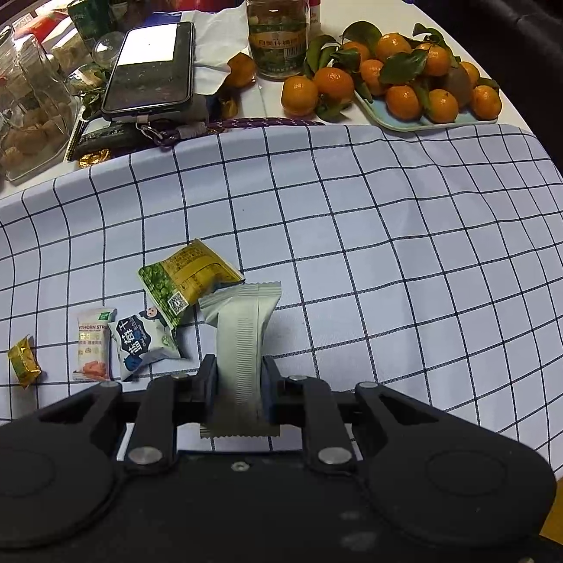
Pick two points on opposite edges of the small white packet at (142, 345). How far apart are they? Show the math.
Actual span ~ 3.7 cm
Edges: (130, 316), (149, 363)
Span in the image = sqrt((149 - 130)**2 + (363 - 316)**2) = 51 px
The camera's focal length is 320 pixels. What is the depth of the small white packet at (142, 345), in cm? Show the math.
Depth = focal length * actual span / span in the image = 320 * 3.7 / 51 = 23.2 cm
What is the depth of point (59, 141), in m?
0.324
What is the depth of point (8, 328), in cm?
27.3
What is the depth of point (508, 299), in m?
0.211
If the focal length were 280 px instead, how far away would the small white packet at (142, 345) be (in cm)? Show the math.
Depth = focal length * actual span / span in the image = 280 * 3.7 / 51 = 20.3 cm
